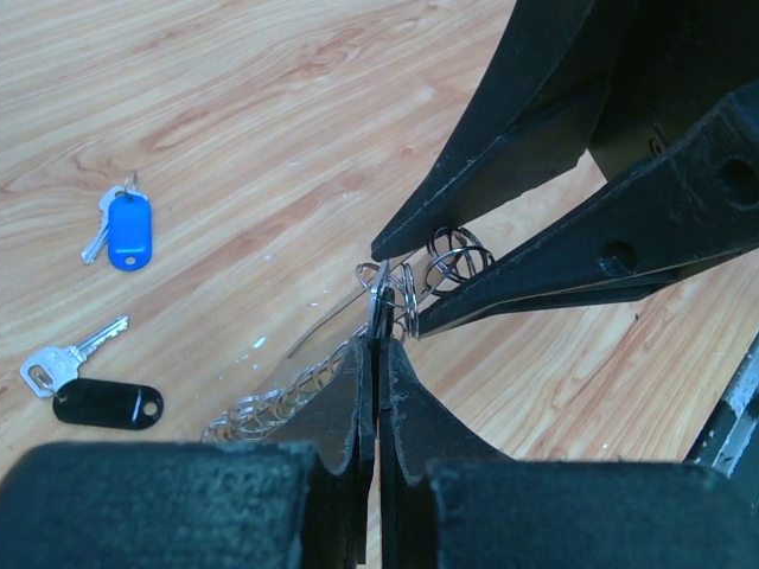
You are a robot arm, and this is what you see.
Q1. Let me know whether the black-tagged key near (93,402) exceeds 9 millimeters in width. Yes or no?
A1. yes

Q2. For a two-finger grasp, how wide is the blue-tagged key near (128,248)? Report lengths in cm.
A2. 2.2 centimeters

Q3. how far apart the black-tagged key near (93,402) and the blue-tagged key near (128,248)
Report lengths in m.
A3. 0.086 meters

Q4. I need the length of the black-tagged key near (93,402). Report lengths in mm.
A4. 48 millimeters

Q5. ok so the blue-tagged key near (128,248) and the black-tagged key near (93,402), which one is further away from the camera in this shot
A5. the blue-tagged key

